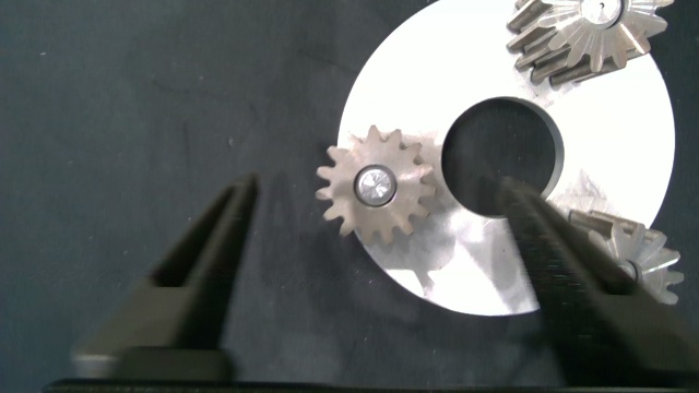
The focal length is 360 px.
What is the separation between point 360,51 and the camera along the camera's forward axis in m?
0.15

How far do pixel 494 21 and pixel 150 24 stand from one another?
149 millimetres

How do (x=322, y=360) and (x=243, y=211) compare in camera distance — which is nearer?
(x=243, y=211)

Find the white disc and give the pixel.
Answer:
(612,142)

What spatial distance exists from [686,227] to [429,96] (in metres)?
0.13

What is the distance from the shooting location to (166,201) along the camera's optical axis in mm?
165

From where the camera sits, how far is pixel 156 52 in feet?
0.52

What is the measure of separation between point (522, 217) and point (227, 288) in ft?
0.30

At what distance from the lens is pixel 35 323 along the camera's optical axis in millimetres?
176

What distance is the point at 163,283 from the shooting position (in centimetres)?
8.1

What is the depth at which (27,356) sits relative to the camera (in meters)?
0.18

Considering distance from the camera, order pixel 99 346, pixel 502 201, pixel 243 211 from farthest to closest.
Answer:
pixel 502 201, pixel 243 211, pixel 99 346

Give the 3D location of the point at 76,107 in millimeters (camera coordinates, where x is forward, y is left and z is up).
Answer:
(162, 126, 41)

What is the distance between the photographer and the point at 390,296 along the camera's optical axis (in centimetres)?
16.7

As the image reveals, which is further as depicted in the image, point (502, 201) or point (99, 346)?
point (502, 201)

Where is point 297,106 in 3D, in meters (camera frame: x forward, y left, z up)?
(0.158, 0.023, 0.040)

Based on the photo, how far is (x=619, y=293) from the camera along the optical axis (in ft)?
0.27

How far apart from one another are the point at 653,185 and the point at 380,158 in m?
0.12
